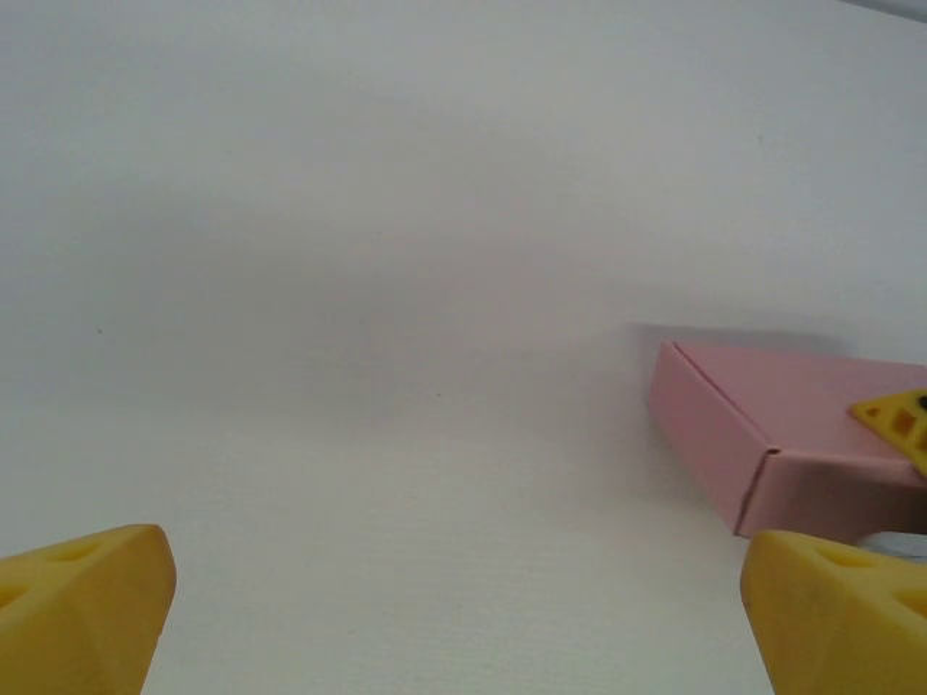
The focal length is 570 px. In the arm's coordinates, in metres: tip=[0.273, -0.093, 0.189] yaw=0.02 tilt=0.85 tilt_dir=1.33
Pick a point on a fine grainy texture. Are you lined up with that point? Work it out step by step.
Fine grainy texture: at (362, 507)
Going straight down, the gripper lands at: (362, 557)
Error right in the image ≈ -0.002 m
Error up in the image ≈ 0.022 m
Image right, in the arm's axes = (cos(yaw), sin(yaw)) = (cos(0.02), sin(0.02)) = (1.000, 0.020)
Image up, in the arm's axes = (-sin(yaw), cos(yaw)) = (-0.020, 1.000)
Move = error right × image right + error up × image up = -0.002 × (1.000, 0.020) + 0.022 × (-0.020, 1.000) = (-0.002, 0.022) m
Target = tip + move = (0.273, -0.093) + (-0.002, 0.022) = (0.271, -0.071) m
Length of the move = √((-0.002)² + 0.022²) = 0.022 m
Lined up (within 0.02 m)? 0.022 ≥ 0.02, so no
